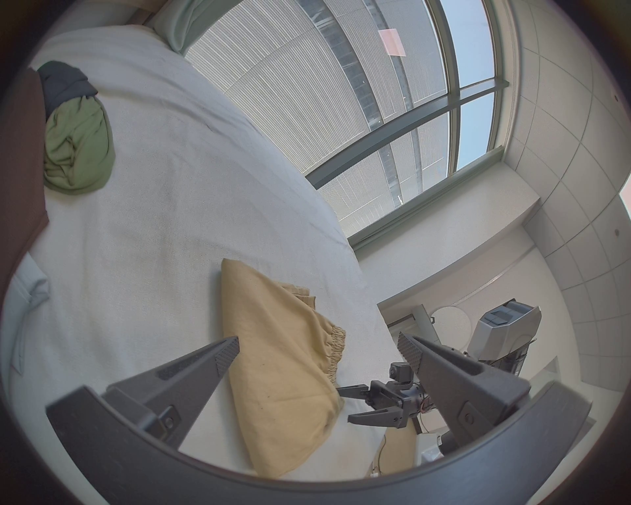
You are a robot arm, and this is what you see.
Prompt: Seen from the camera, which is farther off, the spot at pixel (214, 140) or the spot at pixel (167, 319)?
Response: the spot at pixel (214, 140)

Prompt: Seen from the camera, which is farther off, the spot at pixel (458, 340) or the spot at pixel (282, 332)?
Response: the spot at pixel (458, 340)

Prompt: Seen from the camera, which is farther off, the spot at pixel (232, 397) or the spot at pixel (448, 161)?
Response: the spot at pixel (448, 161)

Prompt: depth from camera for the spot at pixel (418, 264)
Round it.
Response: approximately 69 inches

Prompt: Tell me how far it is between the spot at pixel (214, 140) and the spot at pixel (448, 161). Round it.
Response: approximately 94 inches

